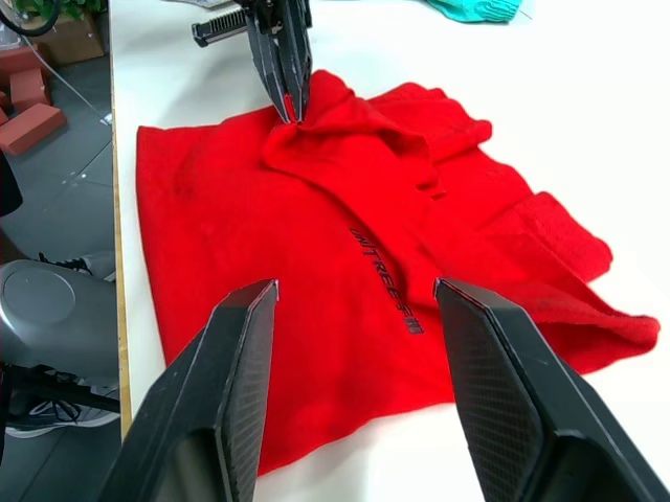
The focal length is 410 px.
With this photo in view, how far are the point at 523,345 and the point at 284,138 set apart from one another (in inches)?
8.18

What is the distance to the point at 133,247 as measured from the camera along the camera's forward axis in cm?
20.8

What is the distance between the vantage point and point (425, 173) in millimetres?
247

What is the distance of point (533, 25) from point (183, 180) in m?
0.363

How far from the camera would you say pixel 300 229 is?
0.725ft

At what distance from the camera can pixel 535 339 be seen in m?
0.068

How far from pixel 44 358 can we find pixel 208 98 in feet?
0.778

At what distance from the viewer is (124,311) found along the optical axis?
192 millimetres

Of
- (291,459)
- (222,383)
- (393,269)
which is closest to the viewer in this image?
(222,383)

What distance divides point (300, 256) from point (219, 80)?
7.45 inches

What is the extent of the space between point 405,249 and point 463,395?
13.2 cm

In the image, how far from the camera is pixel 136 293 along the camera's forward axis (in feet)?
0.637

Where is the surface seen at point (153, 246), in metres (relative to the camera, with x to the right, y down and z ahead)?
(-0.093, -0.001, 0.209)

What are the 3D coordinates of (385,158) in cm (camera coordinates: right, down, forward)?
(3.1, -5.5, 25.2)

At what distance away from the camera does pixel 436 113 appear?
0.941 feet

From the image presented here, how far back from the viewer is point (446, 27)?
393 mm

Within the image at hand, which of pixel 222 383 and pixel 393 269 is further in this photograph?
pixel 393 269

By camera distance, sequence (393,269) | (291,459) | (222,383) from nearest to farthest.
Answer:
1. (222,383)
2. (291,459)
3. (393,269)

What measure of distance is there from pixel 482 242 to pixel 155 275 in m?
0.166

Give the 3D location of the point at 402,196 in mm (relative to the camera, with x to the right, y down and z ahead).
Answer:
(39, -30, 235)

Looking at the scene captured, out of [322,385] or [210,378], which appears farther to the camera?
[322,385]

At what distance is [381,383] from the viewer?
16.8 cm
